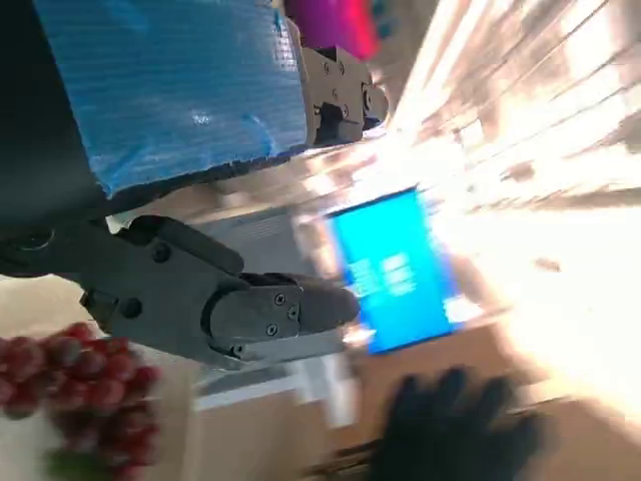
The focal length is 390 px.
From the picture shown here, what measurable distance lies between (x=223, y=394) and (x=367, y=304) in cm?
85.5

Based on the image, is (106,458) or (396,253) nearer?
(106,458)

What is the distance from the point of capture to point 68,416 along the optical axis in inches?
10.58

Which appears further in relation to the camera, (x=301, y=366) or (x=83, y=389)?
(x=301, y=366)

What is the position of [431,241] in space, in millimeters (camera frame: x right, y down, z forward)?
(401, -7, 1409)

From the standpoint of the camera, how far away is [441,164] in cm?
462.4

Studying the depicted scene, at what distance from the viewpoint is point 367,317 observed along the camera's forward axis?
144.8 centimetres

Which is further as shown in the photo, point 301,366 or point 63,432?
point 301,366

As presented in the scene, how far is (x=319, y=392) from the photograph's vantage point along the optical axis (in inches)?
52.23

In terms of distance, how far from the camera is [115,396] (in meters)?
0.249

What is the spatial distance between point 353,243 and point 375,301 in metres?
0.229

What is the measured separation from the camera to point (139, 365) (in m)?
0.281

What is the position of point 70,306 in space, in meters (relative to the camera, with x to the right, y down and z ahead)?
(-0.194, 0.049, 0.304)

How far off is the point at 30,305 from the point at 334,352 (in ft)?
3.523

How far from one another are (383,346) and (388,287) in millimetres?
228

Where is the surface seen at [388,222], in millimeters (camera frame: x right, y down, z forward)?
(246, -72, 1405)

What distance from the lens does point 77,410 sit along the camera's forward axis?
0.266m

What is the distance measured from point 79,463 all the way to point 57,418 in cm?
3.4

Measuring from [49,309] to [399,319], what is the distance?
1286 mm

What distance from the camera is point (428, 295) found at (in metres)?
1.435

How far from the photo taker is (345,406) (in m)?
1.384
